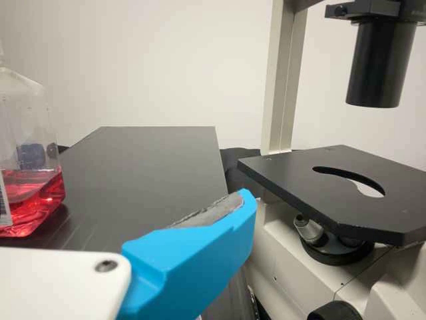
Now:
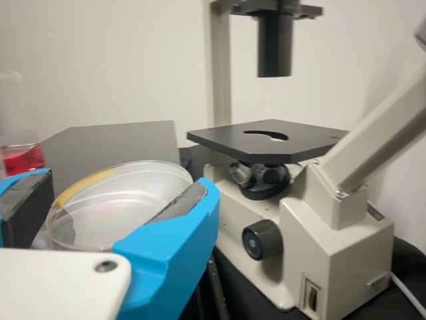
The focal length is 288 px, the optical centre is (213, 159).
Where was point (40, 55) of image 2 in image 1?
[78, 42]
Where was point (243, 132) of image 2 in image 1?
[312, 169]
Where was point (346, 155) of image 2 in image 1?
out of view
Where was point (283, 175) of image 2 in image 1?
hidden
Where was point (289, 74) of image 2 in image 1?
[398, 104]
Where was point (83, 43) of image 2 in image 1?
[123, 31]
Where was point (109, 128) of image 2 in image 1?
[144, 133]
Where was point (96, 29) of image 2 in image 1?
[138, 17]
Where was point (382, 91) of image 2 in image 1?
out of view
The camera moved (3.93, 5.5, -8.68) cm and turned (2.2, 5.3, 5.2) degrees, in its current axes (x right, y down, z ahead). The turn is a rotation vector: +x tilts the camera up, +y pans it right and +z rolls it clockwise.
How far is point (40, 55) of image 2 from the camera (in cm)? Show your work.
Same point in image 1: (78, 42)
Lens distortion: small
Without the rotation = (78, 42) rotated by (-2.2, -5.3, -5.2) degrees = (36, 63)
Shift in y = 63 - 55 = 8 px, too small to triangulate
Depth ≈ 97.9 cm
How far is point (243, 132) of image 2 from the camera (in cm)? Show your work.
Same point in image 1: (312, 169)
Lens distortion: small
Without the rotation = (312, 169) rotated by (-2.2, -5.3, -5.2) degrees = (284, 172)
Shift in x = 284 - 243 = 41 px
Pixels from centre = 284 - 213 = 71 px
Depth = (focal length * move right - pixels from centre * move ahead) / shift = (288 * 3.93 - 71 * (-8.68)) / 41 = (1131.84 - (-616.28)) / 41 = 1748.12 / 41 = 42.6 cm
